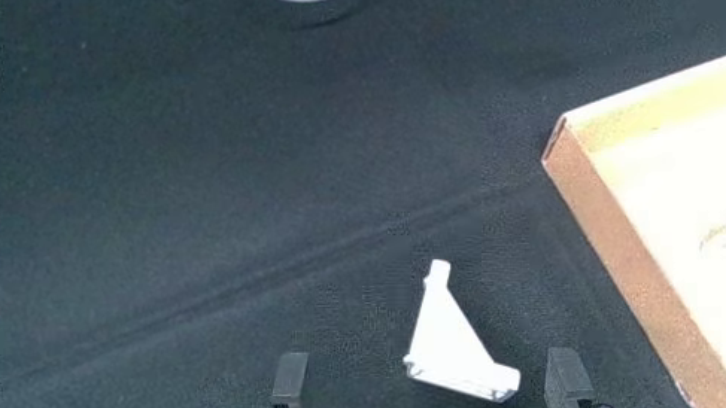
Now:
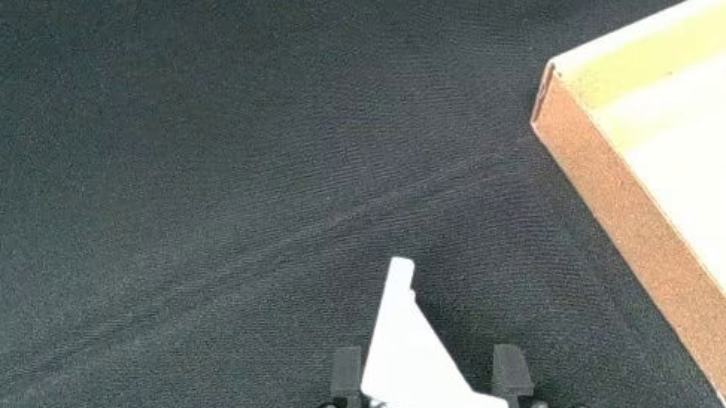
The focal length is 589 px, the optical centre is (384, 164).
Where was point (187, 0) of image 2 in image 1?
[259, 34]
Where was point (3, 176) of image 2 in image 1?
[106, 171]
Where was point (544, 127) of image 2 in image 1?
[553, 165]
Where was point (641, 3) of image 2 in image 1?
[636, 67]
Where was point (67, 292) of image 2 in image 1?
[162, 271]
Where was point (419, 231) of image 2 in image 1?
[448, 241]
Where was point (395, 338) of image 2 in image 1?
[435, 322]
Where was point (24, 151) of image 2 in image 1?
[123, 152]
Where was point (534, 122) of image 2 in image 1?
[544, 161]
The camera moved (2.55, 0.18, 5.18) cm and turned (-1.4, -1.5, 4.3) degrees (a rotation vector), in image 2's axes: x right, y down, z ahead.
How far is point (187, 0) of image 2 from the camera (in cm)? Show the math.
Match in image 1: (259, 34)
Lens distortion: small
Without the rotation = (259, 34) rotated by (1.4, 1.5, -4.3) degrees = (264, 29)
Disparity in x = 264 - 187 = 77 px
Pixels from centre = 264 - 384 = -120 px
Depth = (focal length × move right - pixels from centre × move ahead) / disparity = (589 × 2.55 - (-120) × 5.18) / 77 = (1501.95 - (-621.6)) / 77 = 2123.55 / 77 = 27.6 cm
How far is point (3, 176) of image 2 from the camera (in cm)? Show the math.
Match in image 1: (106, 171)
Lens distortion: small
Without the rotation = (106, 171) rotated by (1.4, 1.5, -4.3) degrees = (125, 177)
Disparity in x = 125 - 3 = 122 px
Pixels from centre = 125 - 384 = -259 px
Depth = (focal length × move right - pixels from centre × move ahead) / disparity = (589 × 2.55 - (-259) × 5.18) / 122 = (1501.95 - (-1341.62)) / 122 = 2843.57 / 122 = 23.3 cm
